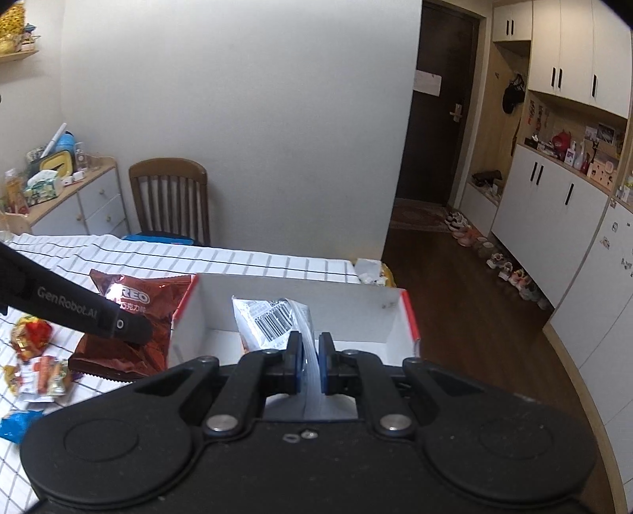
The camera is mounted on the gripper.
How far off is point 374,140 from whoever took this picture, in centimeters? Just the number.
109.2

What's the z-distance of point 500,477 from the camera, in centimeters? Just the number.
3.4

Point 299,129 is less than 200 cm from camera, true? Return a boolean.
True

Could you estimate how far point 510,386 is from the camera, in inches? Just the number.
46.1

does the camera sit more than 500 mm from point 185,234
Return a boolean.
True

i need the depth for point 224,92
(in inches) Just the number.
38.3

